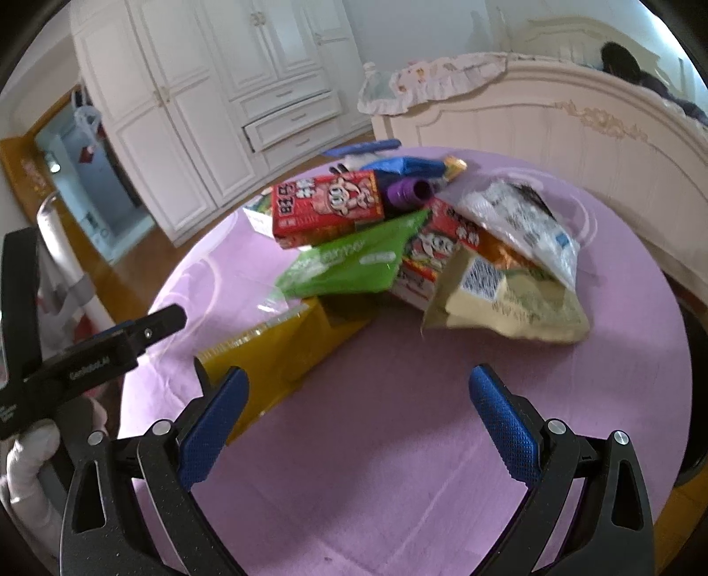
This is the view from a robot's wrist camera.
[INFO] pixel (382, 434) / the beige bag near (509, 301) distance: 3.8 inches
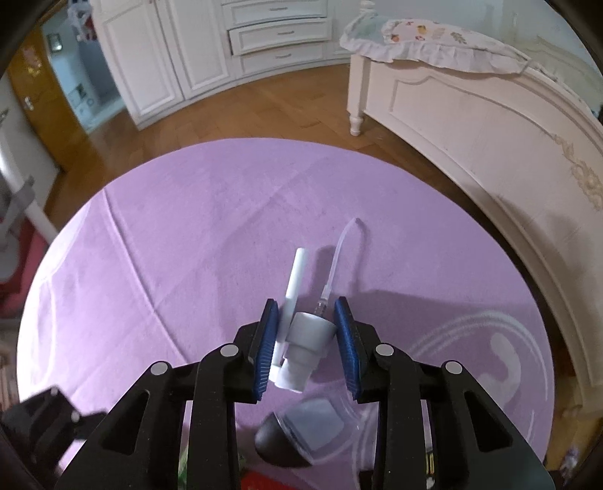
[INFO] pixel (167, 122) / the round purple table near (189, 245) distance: 70.0 inches
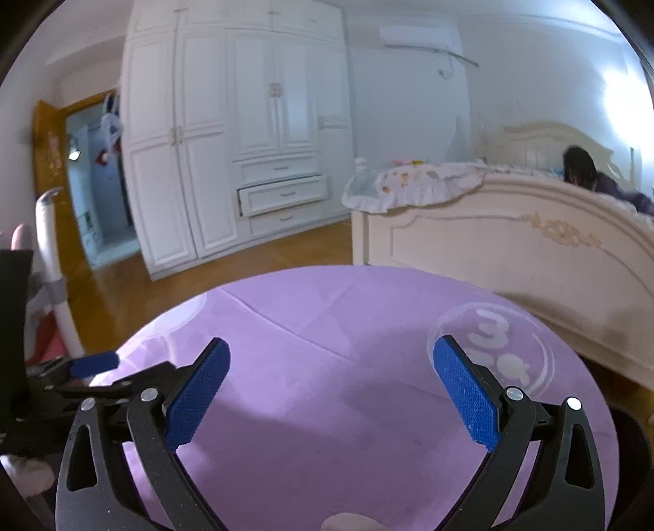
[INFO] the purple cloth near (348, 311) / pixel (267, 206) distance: 77.5 inches
